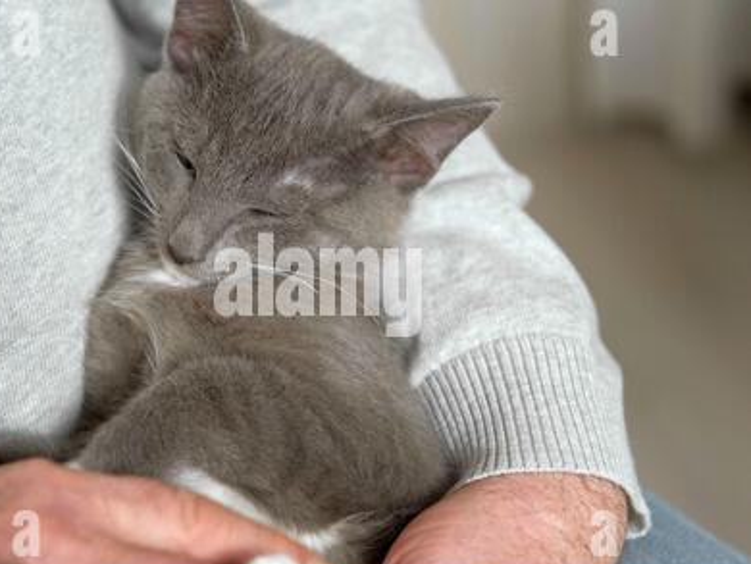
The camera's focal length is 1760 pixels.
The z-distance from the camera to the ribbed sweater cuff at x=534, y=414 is 0.64 metres.
